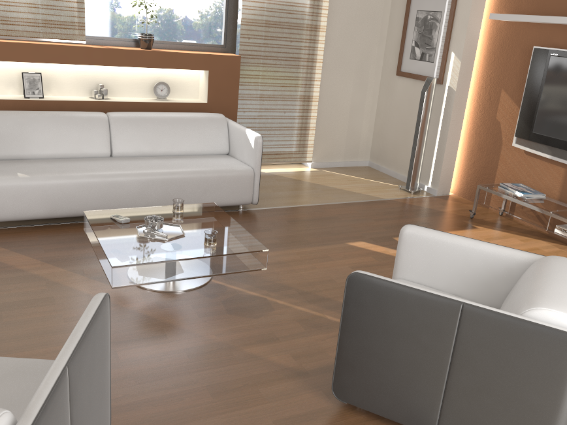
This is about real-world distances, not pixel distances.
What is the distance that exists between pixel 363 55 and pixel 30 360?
17.4ft

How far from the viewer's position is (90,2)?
17.3 feet

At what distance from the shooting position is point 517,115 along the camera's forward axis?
5310 millimetres

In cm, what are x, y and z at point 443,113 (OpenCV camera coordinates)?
(161, -99, 580)

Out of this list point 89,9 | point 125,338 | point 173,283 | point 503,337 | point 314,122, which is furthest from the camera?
point 314,122

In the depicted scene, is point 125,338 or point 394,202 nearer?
point 125,338

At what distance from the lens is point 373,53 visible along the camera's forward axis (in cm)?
651

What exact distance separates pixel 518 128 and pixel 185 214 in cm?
317

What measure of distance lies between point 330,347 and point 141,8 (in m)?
3.95

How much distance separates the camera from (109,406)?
211 centimetres

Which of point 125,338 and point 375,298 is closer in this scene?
point 375,298

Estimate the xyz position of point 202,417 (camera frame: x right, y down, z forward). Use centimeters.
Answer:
(-34, 85, 240)

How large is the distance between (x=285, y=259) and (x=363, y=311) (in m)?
1.74

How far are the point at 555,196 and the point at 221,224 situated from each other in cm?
305

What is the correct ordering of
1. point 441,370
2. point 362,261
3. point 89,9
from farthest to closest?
point 89,9, point 362,261, point 441,370

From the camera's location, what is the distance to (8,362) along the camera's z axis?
2.00 m

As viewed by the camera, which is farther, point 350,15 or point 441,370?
point 350,15

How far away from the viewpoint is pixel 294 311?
11.0 ft

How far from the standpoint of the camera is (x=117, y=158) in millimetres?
4784

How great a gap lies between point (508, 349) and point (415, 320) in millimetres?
344

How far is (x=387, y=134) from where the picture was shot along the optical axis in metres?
6.63

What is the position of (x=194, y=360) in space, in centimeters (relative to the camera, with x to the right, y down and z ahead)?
(-43, 71, 279)

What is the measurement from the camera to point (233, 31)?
5.92 metres
